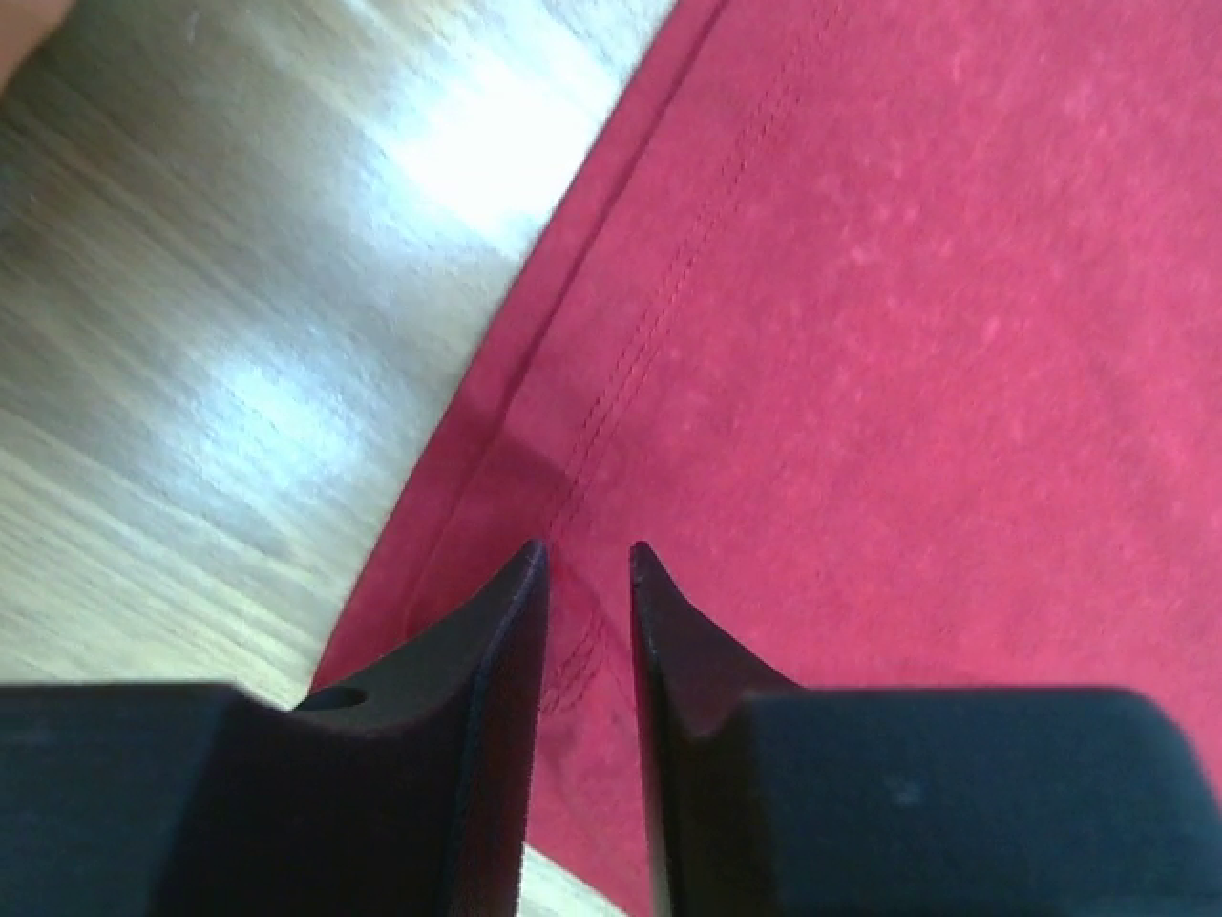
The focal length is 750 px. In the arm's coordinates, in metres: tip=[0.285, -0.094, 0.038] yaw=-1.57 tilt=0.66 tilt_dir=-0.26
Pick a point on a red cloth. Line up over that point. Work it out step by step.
Red cloth: pixel (854, 333)
Going straight down, the gripper lands at: (567, 522)
Offset right in the picture ~ 0.068 m
Offset up in the picture ~ 0.042 m
Picture right, in the arm's axes = (cos(yaw), sin(yaw)) = (cos(-1.57), sin(-1.57)) = (0.001, -1.000)
Picture up, in the arm's axes = (-sin(yaw), cos(yaw)) = (1.000, 0.001)
Move = offset right * picture right + offset up * picture up = 0.068 * (0.001, -1.000) + 0.042 * (1.000, 0.001) = (0.042, -0.068) m
Goal = tip + move = (0.285, -0.094) + (0.042, -0.068) = (0.327, -0.162) m
Length of the move = sqrt(0.042**2 + (-0.068)**2) = 0.080 m
Lined up to begin with (within 0.02 m)? 0.080 >= 0.02, so no
